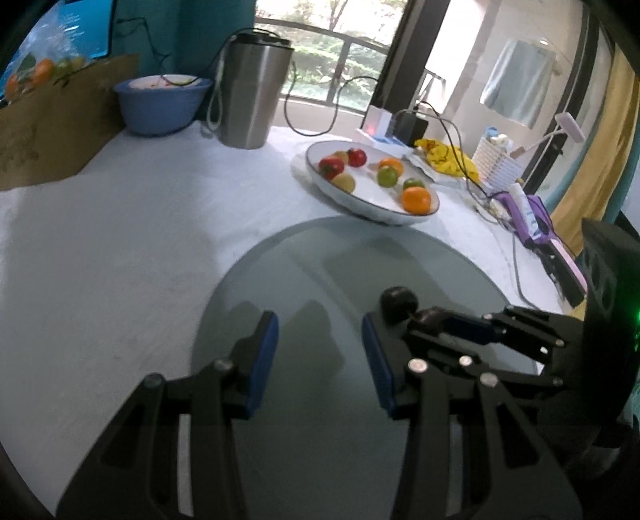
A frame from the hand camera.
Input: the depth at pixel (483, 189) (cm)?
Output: 41.8 centimeters
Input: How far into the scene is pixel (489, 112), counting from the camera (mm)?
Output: 1364 millimeters
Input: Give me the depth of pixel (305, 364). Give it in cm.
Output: 13.3 centimeters
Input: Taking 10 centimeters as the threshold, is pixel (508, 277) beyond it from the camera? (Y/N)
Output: Y
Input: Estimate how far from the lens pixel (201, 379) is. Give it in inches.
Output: 2.7 inches
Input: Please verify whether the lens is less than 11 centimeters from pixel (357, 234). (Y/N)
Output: N
